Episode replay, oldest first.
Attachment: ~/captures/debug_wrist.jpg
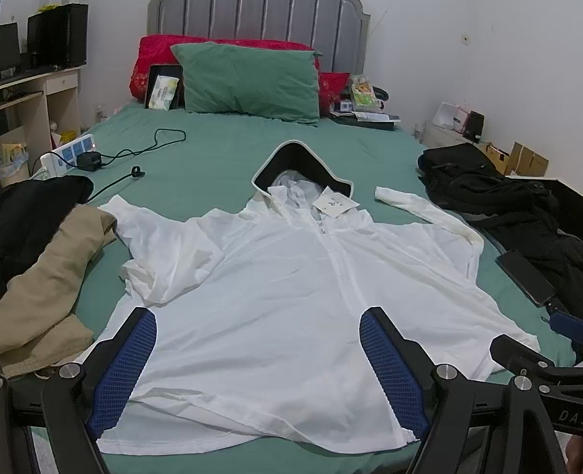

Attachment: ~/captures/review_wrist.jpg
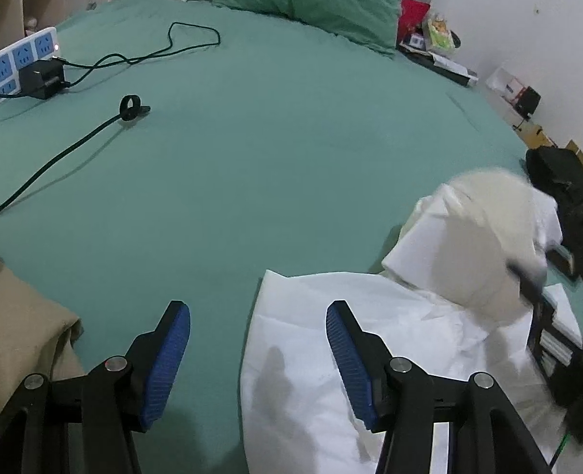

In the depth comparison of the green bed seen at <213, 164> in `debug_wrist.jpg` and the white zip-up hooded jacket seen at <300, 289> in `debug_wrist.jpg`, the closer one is the white zip-up hooded jacket.
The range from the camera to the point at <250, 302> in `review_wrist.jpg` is 7.4 inches.
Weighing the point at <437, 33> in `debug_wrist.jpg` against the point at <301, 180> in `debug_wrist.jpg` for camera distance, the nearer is the point at <301, 180> in `debug_wrist.jpg`.
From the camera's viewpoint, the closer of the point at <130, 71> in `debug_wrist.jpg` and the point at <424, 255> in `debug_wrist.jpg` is the point at <424, 255> in `debug_wrist.jpg`.
